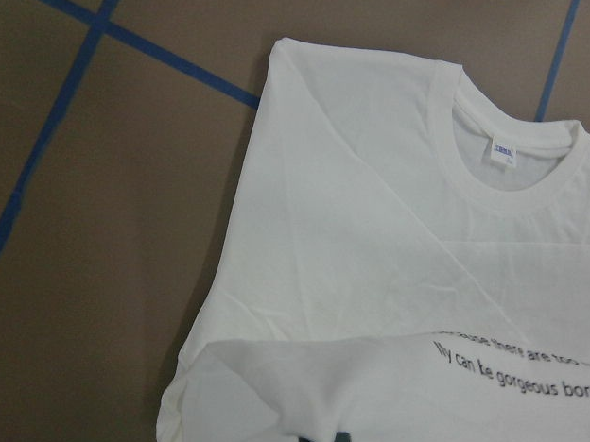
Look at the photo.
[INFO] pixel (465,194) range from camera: 419 mm
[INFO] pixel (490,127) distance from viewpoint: 429 mm
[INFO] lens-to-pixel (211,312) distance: 346 mm
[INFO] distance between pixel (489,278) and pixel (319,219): 183 mm
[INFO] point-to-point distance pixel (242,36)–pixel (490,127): 250 mm
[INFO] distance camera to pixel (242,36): 359 mm
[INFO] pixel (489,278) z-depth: 424 mm
